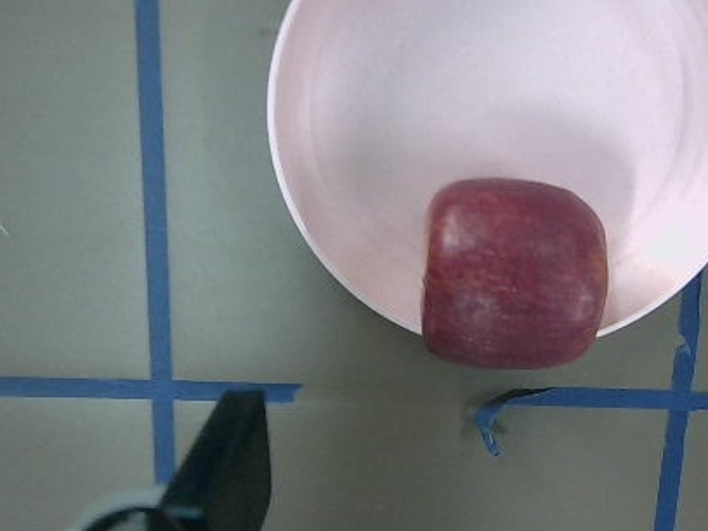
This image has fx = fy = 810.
### Would a small pan to the right move the dark red fruit at (517,262) closer to the edge of the picture?
no

### After spinning the image a full circle, would the plate at (523,16) lie right or left of centre?
right

